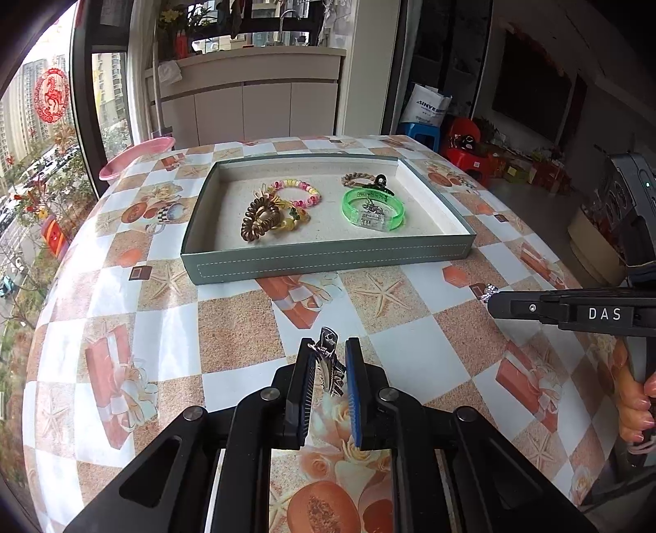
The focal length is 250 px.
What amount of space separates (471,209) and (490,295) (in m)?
0.238

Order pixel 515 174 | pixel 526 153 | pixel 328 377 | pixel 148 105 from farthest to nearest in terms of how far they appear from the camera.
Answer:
pixel 526 153, pixel 515 174, pixel 148 105, pixel 328 377

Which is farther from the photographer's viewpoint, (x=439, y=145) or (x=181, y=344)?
(x=439, y=145)

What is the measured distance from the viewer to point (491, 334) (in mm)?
196

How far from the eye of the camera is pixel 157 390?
136 millimetres

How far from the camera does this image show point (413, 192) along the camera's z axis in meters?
0.346

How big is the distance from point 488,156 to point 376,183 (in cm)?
206.4

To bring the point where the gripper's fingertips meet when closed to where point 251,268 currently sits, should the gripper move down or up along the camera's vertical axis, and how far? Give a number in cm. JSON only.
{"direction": "up", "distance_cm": 4.5}

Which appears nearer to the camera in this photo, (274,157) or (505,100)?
(274,157)

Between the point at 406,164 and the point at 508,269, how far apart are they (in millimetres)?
218

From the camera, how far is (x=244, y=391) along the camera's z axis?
5.89 inches

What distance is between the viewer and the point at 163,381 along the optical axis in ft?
0.468

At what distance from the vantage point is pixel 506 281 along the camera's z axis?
0.806ft

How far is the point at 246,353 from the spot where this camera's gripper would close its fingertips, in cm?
7.4

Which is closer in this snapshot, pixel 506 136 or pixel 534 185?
pixel 506 136

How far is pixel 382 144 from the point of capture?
1.688 ft

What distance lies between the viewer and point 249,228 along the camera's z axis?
0.243m

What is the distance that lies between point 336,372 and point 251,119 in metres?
1.586

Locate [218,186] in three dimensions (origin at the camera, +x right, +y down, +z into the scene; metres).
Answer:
(-0.158, -0.132, 0.313)

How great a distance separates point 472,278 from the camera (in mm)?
244

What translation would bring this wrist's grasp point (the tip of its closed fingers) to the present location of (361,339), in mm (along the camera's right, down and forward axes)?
(23, 10, 56)

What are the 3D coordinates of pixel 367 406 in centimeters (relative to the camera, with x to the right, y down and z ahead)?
(1.2, 4.0, 7.3)

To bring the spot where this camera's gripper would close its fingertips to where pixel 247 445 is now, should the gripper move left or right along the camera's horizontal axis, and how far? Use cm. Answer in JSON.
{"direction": "left", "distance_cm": 2.1}

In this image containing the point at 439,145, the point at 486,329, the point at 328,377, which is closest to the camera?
the point at 328,377

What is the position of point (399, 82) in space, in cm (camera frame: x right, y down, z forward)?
(42.1, -120.4, 115.2)

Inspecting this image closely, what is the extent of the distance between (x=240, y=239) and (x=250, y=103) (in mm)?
1401

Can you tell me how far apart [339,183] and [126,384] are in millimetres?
345
